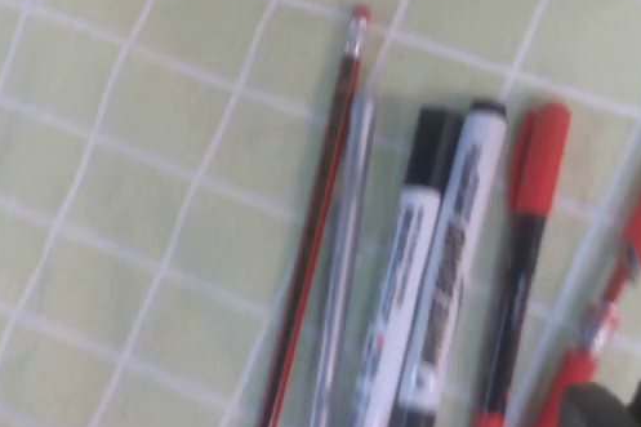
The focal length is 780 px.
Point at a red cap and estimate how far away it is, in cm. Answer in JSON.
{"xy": [535, 167], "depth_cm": 27.3}
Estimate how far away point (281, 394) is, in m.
0.29
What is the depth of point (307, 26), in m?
0.30
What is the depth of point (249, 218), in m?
0.30
